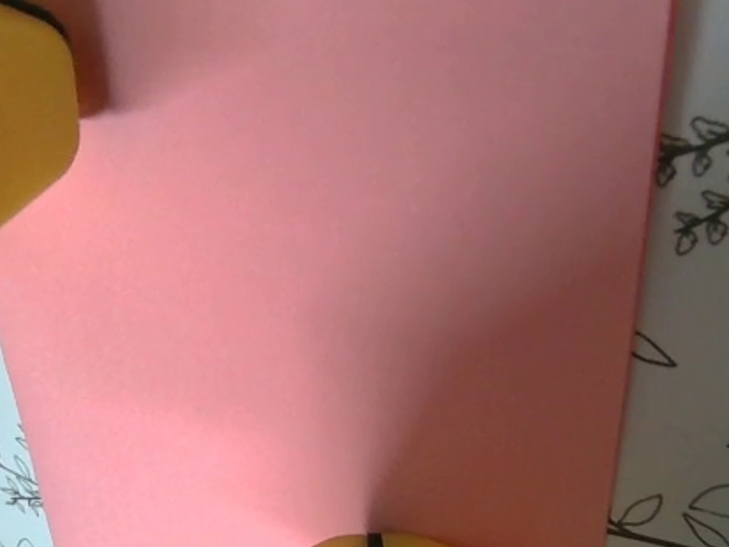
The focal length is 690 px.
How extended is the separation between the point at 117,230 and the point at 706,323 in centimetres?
7.0

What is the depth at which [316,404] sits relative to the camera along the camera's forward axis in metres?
0.085

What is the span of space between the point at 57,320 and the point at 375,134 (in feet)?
0.203

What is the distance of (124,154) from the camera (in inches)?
3.32

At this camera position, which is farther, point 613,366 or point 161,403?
point 161,403

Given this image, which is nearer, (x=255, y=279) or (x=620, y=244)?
(x=620, y=244)

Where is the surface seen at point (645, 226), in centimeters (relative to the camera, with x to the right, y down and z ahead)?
(2.5, -0.4, 6.0)

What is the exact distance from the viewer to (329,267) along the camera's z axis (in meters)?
0.077

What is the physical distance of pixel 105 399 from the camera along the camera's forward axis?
10.5cm

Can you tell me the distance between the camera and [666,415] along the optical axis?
0.065m

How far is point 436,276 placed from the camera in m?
0.071

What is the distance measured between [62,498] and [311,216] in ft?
0.274

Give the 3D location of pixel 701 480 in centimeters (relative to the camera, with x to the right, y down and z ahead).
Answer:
(3.3, 2.0, 6.6)

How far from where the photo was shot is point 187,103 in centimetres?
7.7

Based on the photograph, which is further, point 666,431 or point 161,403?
point 161,403

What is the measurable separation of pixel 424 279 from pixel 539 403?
18 mm

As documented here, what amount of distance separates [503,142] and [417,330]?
0.023m

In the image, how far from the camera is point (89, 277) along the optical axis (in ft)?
0.316

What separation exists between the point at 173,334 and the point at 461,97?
5.1 centimetres

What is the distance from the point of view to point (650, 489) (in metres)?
0.069

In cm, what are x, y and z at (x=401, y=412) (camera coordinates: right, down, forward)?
(0.4, 1.6, 8.0)
